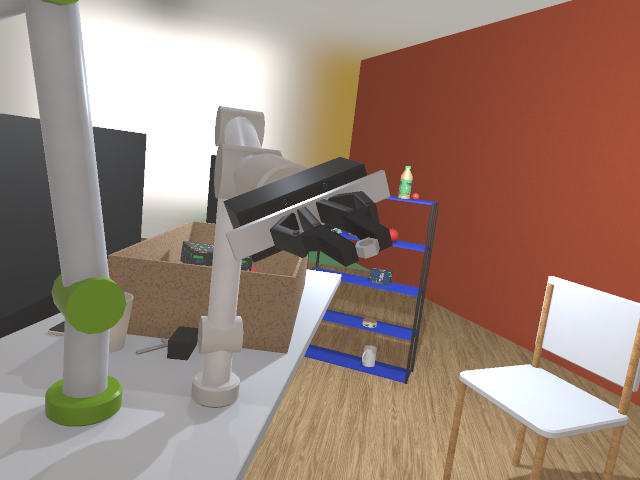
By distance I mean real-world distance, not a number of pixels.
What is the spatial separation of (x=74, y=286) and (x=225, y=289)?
0.21 m

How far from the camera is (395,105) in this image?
5.32m

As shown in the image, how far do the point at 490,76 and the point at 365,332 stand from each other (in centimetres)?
237.3

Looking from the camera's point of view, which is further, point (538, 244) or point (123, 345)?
point (538, 244)

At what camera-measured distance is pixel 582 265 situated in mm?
3211

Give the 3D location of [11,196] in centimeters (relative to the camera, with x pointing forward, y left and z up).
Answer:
(126.3, 80.9, 11.4)

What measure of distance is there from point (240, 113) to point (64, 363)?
0.45 metres

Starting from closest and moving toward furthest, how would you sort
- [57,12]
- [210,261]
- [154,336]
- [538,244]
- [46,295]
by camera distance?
[57,12]
[154,336]
[210,261]
[46,295]
[538,244]

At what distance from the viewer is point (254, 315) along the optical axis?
40.57 inches

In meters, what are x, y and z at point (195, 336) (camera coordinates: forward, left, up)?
(1.006, 0.260, -0.201)

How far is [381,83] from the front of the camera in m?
5.61

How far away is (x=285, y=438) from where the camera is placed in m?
2.10

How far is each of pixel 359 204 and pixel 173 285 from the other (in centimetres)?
76.7

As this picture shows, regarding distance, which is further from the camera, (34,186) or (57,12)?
(34,186)

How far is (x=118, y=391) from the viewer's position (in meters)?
0.74

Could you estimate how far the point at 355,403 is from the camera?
2483mm

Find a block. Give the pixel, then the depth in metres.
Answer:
[182,343], 0.946 metres

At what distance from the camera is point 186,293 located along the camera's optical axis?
1028 mm
